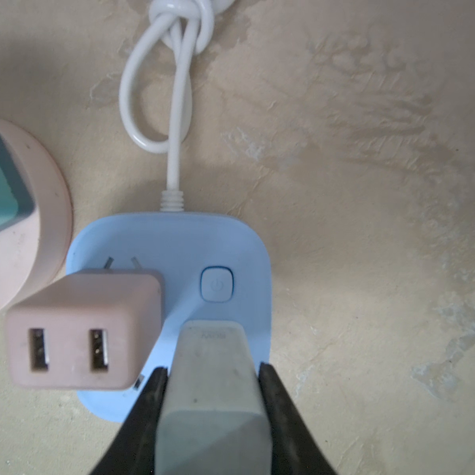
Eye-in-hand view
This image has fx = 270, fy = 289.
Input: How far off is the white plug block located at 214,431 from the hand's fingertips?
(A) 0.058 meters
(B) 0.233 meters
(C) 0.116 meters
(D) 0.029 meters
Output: (D) 0.029 meters
